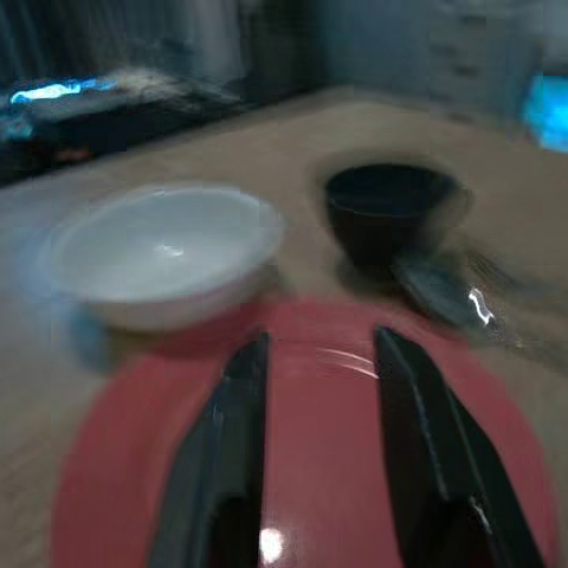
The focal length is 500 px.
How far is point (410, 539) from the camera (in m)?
0.074
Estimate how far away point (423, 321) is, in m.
0.308
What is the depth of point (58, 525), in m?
0.211
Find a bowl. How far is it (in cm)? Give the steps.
Pixel: (157, 259)
Edges: (51, 264), (273, 252)
Span in the image = sqrt((273 - 51)^2 + (264 - 252)^2) = 222 px
Real span: about 14.7 cm
Distance from the camera = focal length * real span / span in the image = 500 * 14.7 / 222 = 33.1 cm
